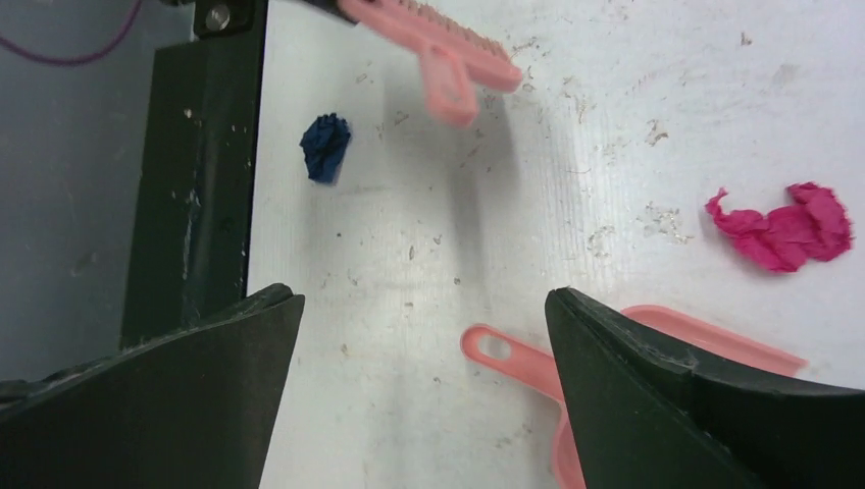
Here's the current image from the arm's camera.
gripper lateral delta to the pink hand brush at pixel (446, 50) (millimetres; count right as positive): 11
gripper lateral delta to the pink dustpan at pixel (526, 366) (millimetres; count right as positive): 67
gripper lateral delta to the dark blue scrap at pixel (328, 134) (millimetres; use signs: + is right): -84
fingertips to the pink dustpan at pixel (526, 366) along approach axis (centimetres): 4
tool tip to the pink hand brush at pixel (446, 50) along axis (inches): 5
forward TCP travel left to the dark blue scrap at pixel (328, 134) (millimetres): 240
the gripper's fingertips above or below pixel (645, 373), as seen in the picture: above
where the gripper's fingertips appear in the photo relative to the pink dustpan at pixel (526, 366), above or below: above
